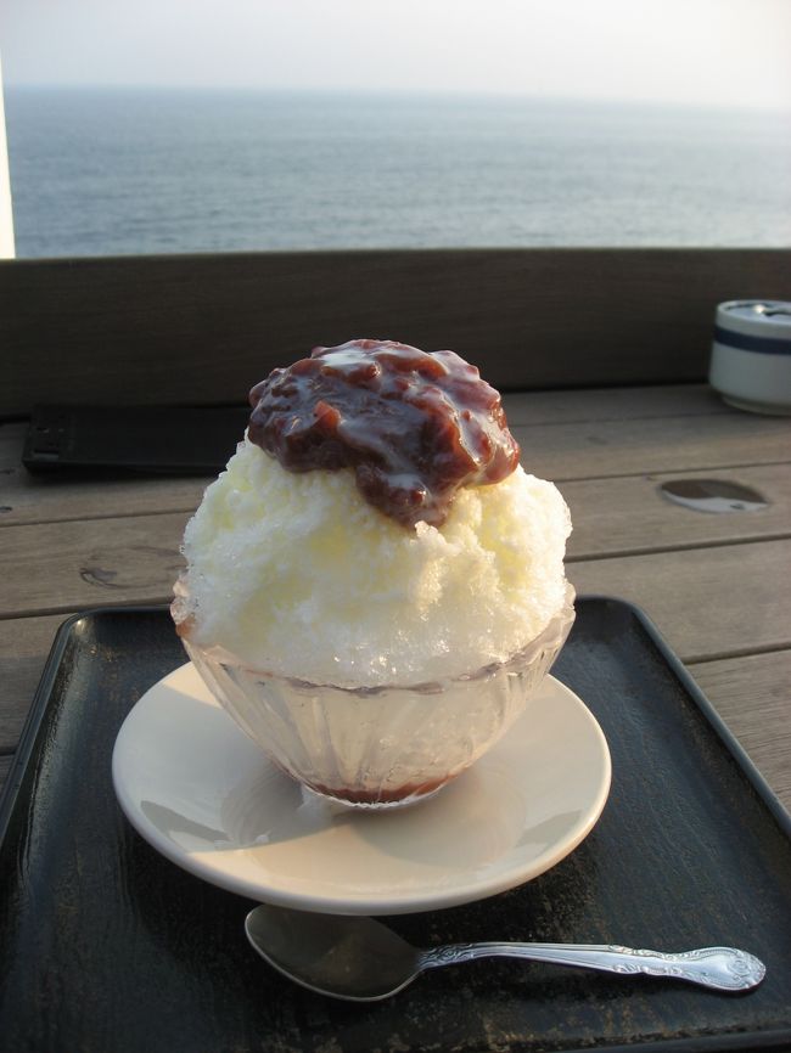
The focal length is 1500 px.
Is the shaved ice dessert's width bigger than 20cm?
no

Measure the spoon handle for me, longest side. A rough figure will do. Tell me briefly.
10cm end to end.

What's the real length of the white ceramic saucer, longest dimension? A rough figure will do. Tell me briefly.
Probably 15cm.

Along its longest axis, how long is the metal spoon? A rough figure will do. Tell me briefly.
I'd guess 14cm.

For this image, determine the depth of the white ceramic saucer. A rough figure will do. Tell me briefly.
I'd say 46cm.

